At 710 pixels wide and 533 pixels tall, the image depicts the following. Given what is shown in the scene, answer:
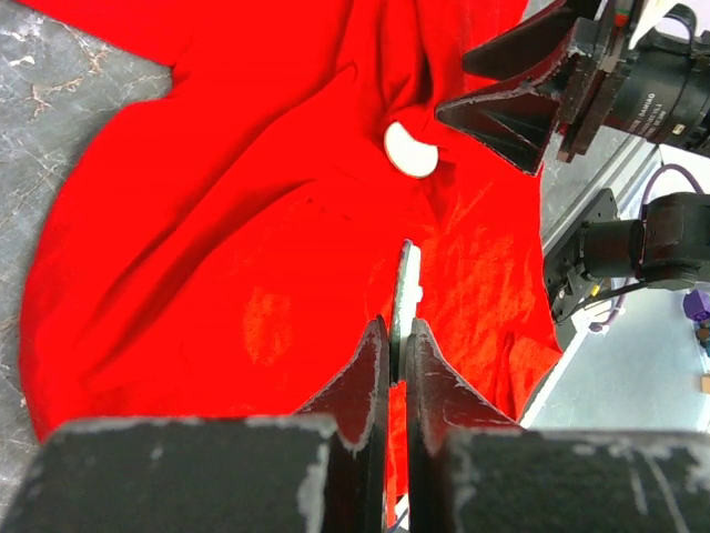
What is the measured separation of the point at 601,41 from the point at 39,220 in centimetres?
27.3

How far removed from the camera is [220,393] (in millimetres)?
267

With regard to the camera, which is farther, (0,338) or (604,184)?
(604,184)

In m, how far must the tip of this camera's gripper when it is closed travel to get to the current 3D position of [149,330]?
0.15

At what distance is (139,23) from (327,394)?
24.4cm

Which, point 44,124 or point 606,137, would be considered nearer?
point 44,124

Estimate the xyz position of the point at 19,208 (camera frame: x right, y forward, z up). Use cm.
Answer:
(-14.7, 22.7, 2.6)

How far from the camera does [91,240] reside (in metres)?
0.24

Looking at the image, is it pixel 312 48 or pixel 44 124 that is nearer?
pixel 44 124

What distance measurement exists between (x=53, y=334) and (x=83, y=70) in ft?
0.41

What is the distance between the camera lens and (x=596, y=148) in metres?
0.56

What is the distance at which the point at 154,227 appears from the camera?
0.827 ft

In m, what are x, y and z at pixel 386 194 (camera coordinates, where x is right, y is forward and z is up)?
(0.023, 0.332, 0.049)

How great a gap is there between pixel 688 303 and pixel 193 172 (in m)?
0.79

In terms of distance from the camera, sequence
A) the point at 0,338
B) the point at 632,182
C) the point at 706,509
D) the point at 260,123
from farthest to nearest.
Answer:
the point at 632,182
the point at 260,123
the point at 0,338
the point at 706,509

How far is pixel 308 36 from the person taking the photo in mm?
309

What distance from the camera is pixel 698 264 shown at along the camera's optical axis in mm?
400

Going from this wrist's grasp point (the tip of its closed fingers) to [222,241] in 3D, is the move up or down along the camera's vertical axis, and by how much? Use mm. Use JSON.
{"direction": "up", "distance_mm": 33}

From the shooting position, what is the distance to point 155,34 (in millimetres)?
260

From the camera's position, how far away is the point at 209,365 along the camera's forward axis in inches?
10.26

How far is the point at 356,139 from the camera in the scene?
1.049 feet

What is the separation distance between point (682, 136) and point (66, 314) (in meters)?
0.33

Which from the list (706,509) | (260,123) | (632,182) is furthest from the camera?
(632,182)

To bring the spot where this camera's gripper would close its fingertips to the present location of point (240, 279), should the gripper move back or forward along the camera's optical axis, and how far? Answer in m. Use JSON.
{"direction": "forward", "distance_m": 0.121}

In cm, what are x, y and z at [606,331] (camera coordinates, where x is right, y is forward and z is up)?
(30.4, 55.1, -7.9)

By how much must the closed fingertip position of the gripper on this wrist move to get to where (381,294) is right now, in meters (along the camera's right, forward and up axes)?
(0.005, 0.184, 0.000)

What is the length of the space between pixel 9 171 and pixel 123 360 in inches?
3.80
